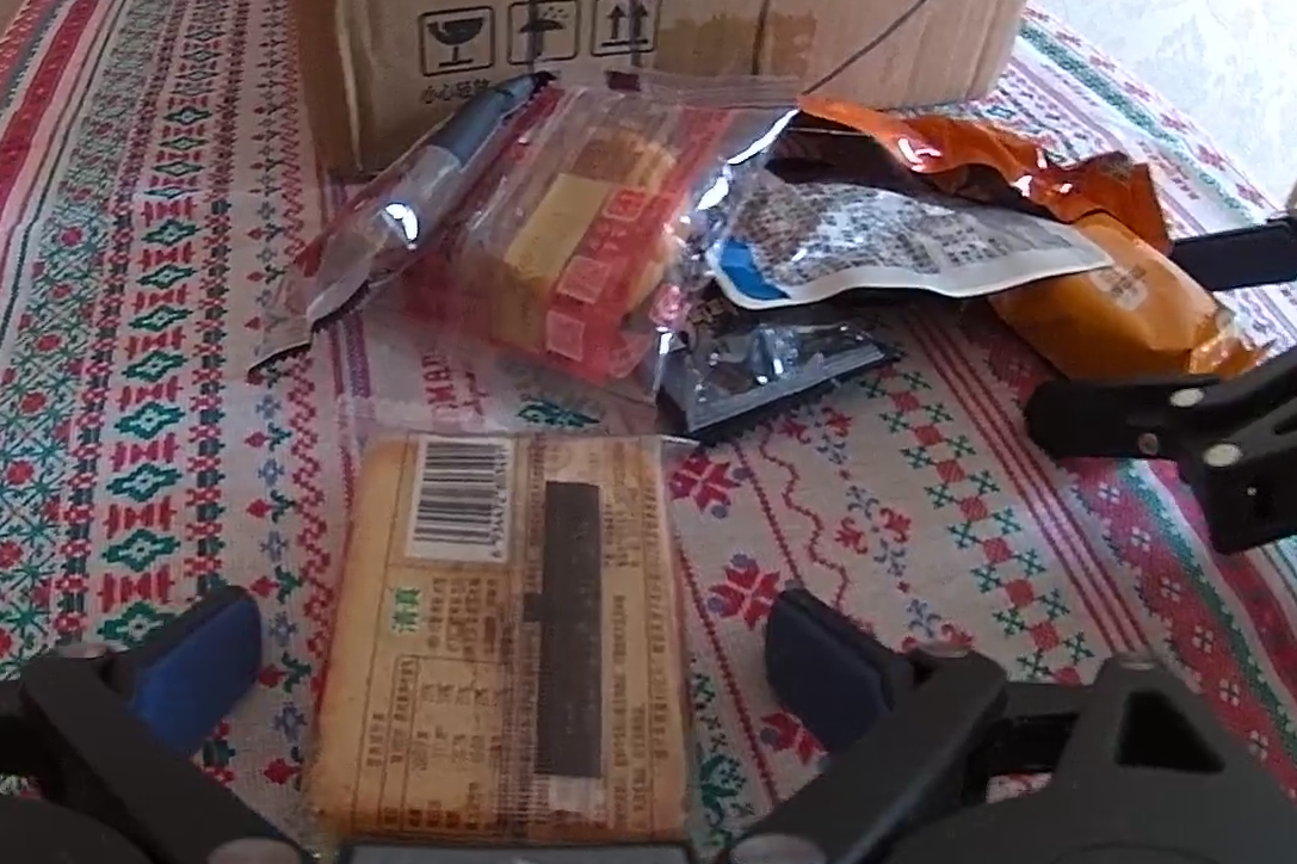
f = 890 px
the barcode at <463, 491> width (real) (centimeters): 1.7
measured depth of the barcode at <463, 491> (centimeters): 15.4
